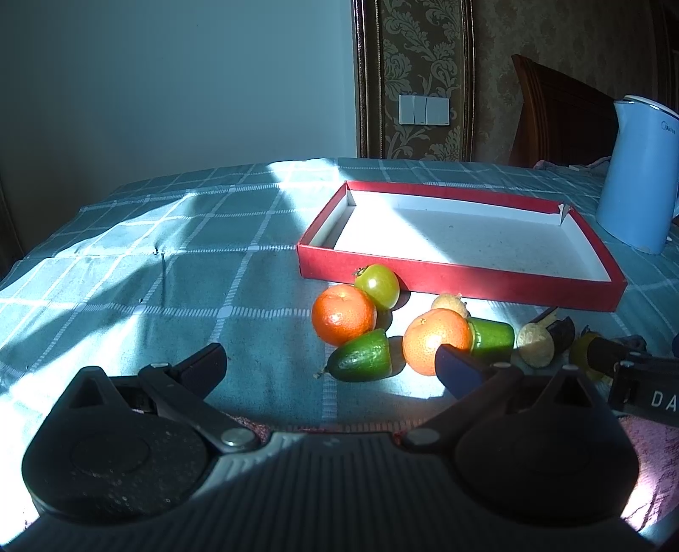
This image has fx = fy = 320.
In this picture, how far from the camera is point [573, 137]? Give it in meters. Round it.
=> 0.92 meters
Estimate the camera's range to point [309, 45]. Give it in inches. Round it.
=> 28 inches
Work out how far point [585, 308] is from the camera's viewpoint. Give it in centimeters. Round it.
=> 22 centimeters
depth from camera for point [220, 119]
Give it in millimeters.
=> 769 millimeters
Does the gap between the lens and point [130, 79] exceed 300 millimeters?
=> Yes
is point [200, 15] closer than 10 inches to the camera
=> No
